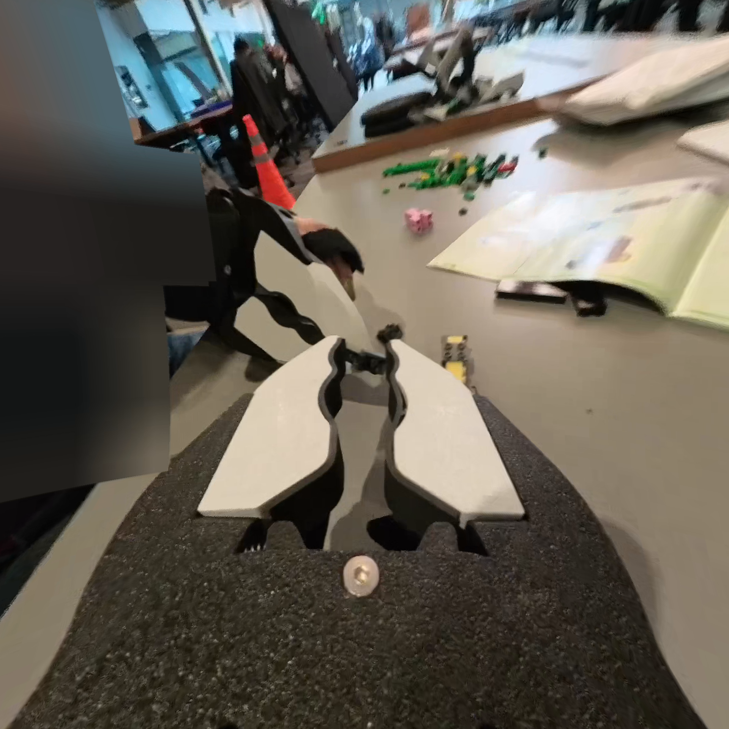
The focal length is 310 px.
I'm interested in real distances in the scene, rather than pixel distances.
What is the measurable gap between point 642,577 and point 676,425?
0.079 meters

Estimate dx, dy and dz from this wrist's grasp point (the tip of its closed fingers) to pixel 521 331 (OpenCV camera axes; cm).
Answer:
(11.4, -1.4, 7.9)

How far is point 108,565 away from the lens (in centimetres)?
5.4

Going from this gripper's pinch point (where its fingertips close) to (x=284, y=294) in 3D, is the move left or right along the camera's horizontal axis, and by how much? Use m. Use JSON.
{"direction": "left", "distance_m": 0.044}

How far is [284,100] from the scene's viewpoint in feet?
12.571

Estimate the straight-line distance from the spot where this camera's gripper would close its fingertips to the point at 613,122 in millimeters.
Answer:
602

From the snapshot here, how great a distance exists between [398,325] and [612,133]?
1.562 ft

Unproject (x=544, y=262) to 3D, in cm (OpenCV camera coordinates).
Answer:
(15.3, -8.7, 26.0)

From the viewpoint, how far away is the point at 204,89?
13.202 ft

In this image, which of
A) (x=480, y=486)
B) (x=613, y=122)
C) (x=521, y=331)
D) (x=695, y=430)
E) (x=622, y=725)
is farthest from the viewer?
(x=613, y=122)

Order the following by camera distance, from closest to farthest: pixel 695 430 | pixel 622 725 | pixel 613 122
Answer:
pixel 622 725 < pixel 695 430 < pixel 613 122

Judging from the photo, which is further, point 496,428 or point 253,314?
point 253,314

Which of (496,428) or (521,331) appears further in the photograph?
(521,331)

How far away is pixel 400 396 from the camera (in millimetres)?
94

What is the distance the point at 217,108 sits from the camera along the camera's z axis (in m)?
3.461

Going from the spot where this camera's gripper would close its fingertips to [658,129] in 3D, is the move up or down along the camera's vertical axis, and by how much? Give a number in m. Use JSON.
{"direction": "up", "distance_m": 0.300}

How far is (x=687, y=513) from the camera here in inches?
5.09

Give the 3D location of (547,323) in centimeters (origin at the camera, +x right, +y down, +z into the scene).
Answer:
(13.2, -3.0, 22.1)

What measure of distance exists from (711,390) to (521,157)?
1.452ft

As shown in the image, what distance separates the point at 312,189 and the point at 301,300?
0.565m

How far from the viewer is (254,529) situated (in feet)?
0.200

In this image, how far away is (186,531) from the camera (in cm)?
5.9

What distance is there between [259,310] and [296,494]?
137 millimetres

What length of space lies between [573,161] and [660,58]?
23.9cm

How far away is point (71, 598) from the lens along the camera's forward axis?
0.167 meters

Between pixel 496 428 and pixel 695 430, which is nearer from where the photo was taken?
pixel 496 428

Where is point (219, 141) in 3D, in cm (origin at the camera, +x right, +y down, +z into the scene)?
(-169.4, -260.7, 356.8)
